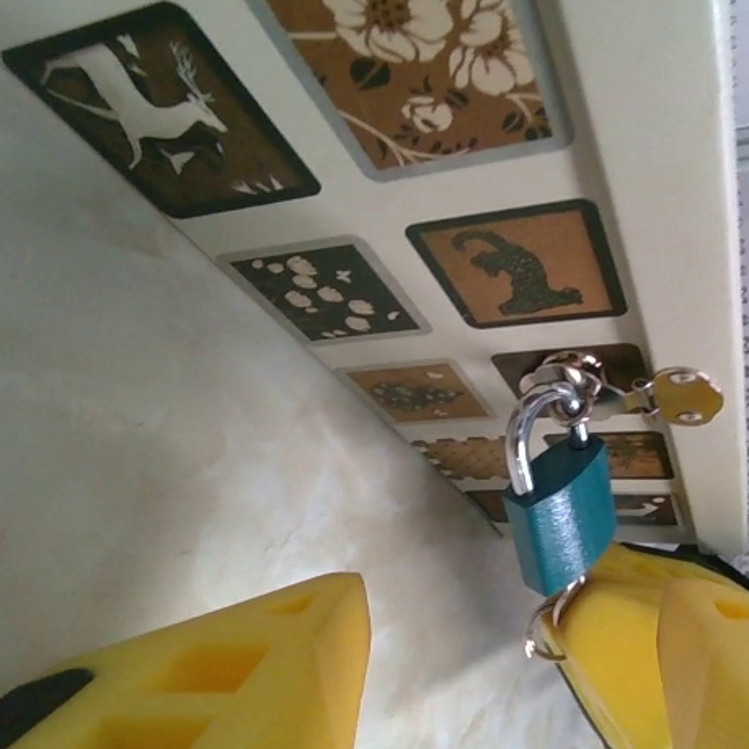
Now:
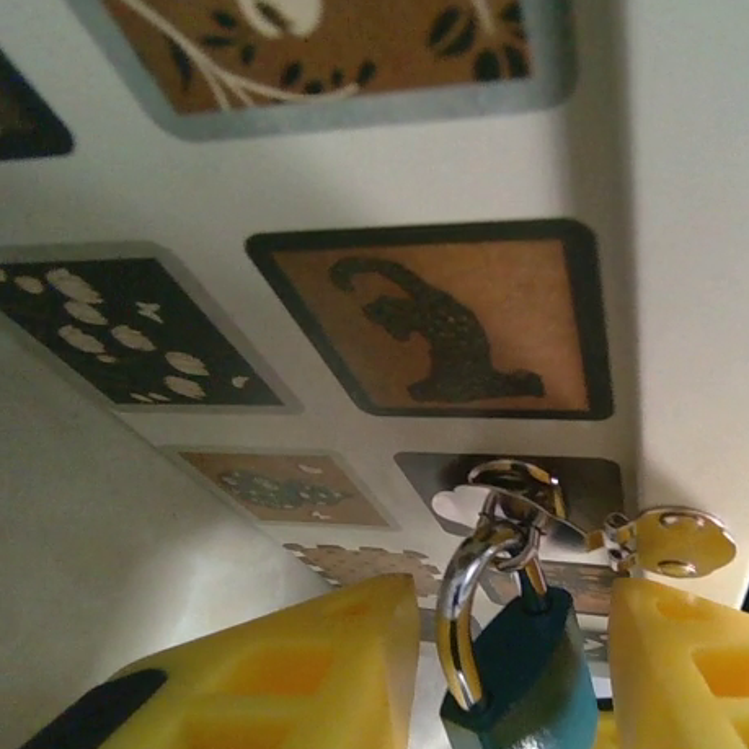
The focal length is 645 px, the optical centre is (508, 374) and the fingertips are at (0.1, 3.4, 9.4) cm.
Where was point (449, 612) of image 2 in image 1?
[514, 434]
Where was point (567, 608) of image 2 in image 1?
[601, 447]
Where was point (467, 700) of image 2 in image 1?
[522, 488]
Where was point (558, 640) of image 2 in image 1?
[592, 461]
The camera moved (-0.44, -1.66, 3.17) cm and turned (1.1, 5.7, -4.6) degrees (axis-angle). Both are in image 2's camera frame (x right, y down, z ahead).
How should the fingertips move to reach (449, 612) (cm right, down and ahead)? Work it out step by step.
In image 1: (514, 434)
Lens distortion: small
Corrected for the turn = (514, 434) rotated by (-1.1, -5.7, 4.6) degrees = (444, 445)
Disparity in y = 445 - 612 = -167 px
Pixels from centre = 445 - 374 = 71 px
Depth = (focal length * move down - pixels from centre * move ahead) / disparity = (645 * (-1.66) - 71 * 3.17) / (-167) = (-1070.7 - 225.07) / (-167) = -1295.77 / (-167) = 7.8 cm
Right of the camera = (x - centre x) * depth / focal length = (449 - 508) * 7.8 / 645 = -0.7 cm
Down from the camera = (y - centre y) * depth / focal length = (612 - 374) * 7.8 / 645 = 2.9 cm
Offset = (right, down, depth) - fingertips = (-0.7, 2.9, 7.8) - (0.1, 3.4, 9.4) = (-0.8, -0.5, -1.6) cm
Between the fingers? maybe
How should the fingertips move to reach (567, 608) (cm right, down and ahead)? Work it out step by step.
In image 1: (601, 447)
Lens distortion: small
Corrected for the turn = (601, 447) rotated by (-1.1, -5.7, 4.6) degrees = (530, 463)
Disparity in y = 463 - 608 = -145 px
Pixels from centre = 463 - 374 = 89 px
Depth = (focal length * move down - pixels from centre * move ahead) / disparity = (645 * (-1.66) - 89 * 3.17) / (-145) = (-1070.7 - 282.13) / (-145) = -1352.83 / (-145) = 9.3 cm
Right of the camera = (x - centre x) * depth / focal length = (567 - 508) * 9.3 / 645 = 0.9 cm
Down from the camera = (y - centre y) * depth / focal length = (608 - 374) * 9.3 / 645 = 3.4 cm
Offset = (right, down, depth) - fingertips = (0.9, 3.4, 9.3) - (0.1, 3.4, 9.4) = (0.8, 0.0, -0.1) cm
Between the fingers? yes
